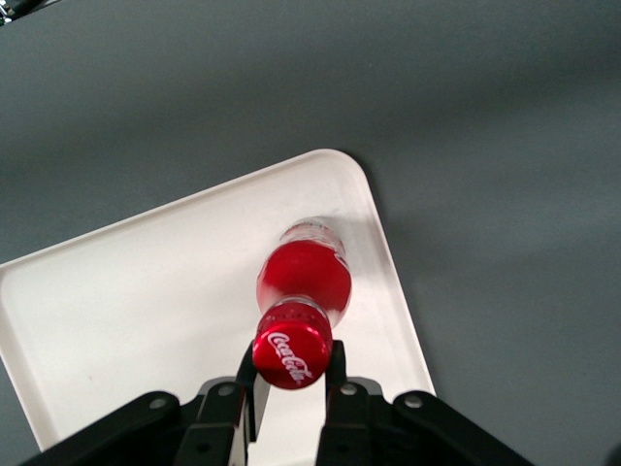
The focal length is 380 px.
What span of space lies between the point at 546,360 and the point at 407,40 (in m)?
0.281

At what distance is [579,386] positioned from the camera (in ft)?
1.001

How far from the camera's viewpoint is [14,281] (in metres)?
0.344

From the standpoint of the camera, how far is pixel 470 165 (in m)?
0.293

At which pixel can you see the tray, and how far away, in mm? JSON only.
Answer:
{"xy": [147, 300], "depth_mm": 334}

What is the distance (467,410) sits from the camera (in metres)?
0.318

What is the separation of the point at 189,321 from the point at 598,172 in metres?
0.355

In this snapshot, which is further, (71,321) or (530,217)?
(71,321)

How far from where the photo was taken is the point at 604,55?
0.273 m

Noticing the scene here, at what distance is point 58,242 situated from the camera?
336 millimetres

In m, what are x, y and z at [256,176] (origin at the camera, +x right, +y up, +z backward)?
(-0.048, 0.048, -0.310)

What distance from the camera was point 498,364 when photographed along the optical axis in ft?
1.017

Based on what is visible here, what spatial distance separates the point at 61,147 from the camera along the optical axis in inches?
12.78

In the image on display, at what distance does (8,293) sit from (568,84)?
1.675ft

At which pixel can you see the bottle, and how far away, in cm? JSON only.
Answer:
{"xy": [302, 282], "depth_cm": 16.4}

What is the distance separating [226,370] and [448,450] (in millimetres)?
282

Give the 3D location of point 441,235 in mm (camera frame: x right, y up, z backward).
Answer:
(102, -2, -302)

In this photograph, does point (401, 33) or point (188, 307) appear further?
point (188, 307)
